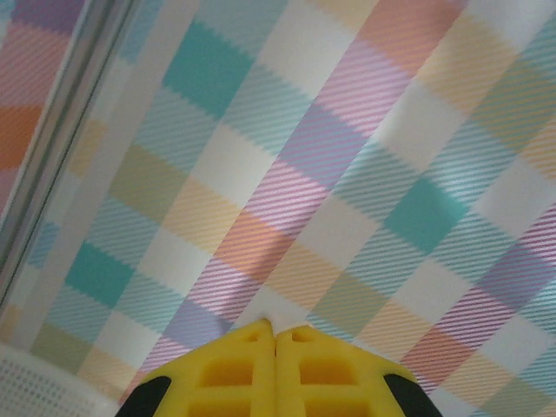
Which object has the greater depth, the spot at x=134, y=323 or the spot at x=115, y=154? the spot at x=134, y=323
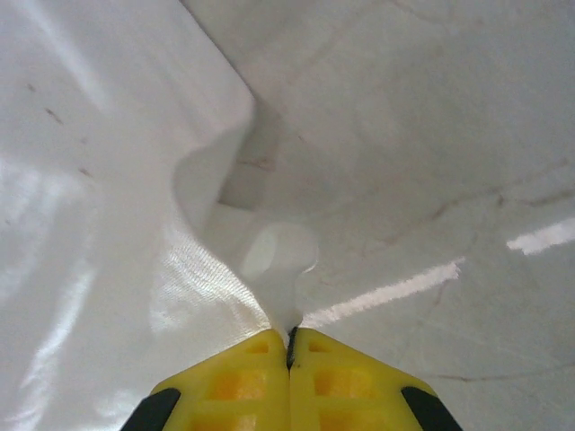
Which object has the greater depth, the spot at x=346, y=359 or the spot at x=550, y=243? the spot at x=550, y=243
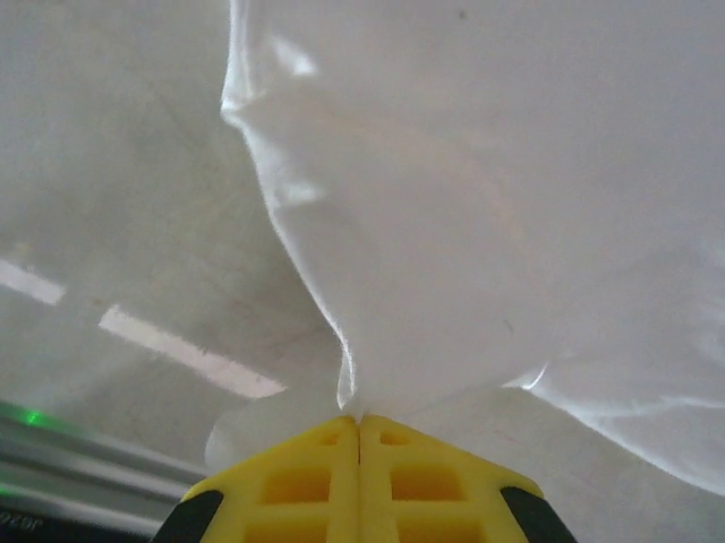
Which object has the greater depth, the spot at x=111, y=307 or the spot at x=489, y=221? the spot at x=489, y=221
